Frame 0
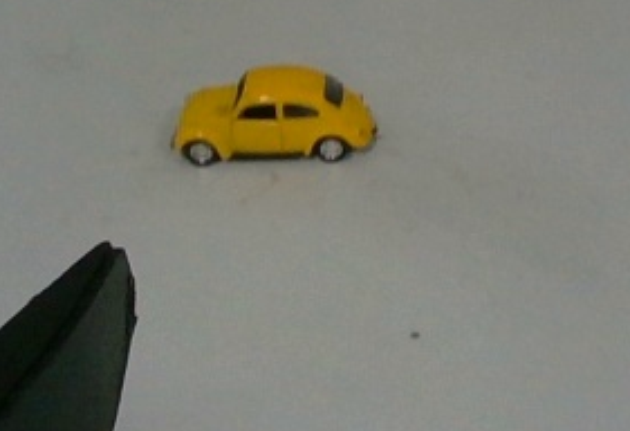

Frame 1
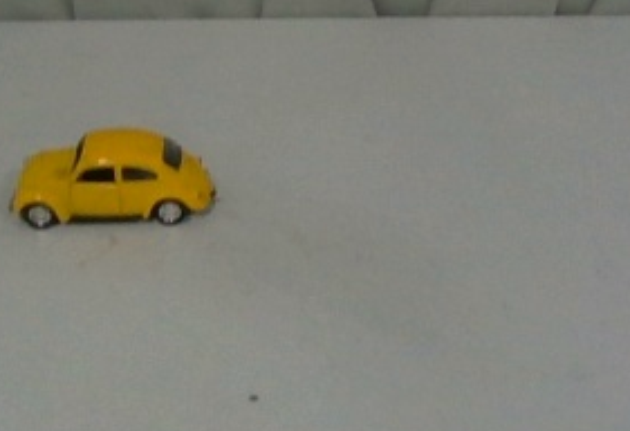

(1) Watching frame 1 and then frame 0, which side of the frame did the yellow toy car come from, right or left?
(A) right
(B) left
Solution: (B) left
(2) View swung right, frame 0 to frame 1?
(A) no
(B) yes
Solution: (B) yes
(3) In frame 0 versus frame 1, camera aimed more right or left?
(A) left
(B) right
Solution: (A) left
